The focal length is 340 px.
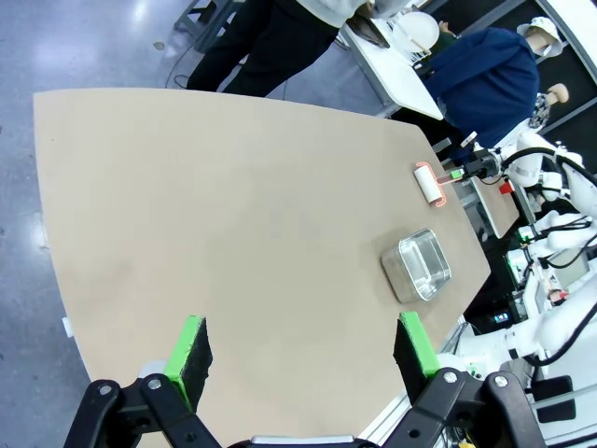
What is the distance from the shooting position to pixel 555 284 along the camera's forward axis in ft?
7.539

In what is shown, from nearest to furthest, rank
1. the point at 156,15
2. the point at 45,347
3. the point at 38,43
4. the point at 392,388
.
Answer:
the point at 392,388 → the point at 45,347 → the point at 38,43 → the point at 156,15

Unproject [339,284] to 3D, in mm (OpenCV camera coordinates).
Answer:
(68, 88, 538)

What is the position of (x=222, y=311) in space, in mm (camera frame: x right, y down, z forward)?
(-89, 98, 390)

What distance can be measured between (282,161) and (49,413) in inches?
40.07

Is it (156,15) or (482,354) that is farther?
(156,15)

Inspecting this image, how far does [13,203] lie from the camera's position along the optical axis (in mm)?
881

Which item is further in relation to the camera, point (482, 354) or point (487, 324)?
point (487, 324)

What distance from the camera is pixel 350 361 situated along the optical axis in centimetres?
48.4

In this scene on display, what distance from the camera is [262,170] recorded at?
20.96 inches

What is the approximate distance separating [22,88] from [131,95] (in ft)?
3.822

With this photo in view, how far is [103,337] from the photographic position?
0.287 meters

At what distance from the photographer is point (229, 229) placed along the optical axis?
0.446 metres

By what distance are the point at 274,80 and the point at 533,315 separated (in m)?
1.981

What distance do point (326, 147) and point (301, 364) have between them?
43.5cm

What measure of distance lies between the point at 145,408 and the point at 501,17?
505.9 cm

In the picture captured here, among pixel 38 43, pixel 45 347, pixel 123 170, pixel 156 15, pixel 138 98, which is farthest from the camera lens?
pixel 156 15

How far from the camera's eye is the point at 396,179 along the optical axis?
32.87 inches

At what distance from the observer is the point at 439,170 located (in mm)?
1121

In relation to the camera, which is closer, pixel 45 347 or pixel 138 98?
pixel 138 98

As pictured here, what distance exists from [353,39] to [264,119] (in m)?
0.867

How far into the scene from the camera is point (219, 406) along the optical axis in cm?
33.3

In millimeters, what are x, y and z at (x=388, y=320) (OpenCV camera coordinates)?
(165, 165, 582)
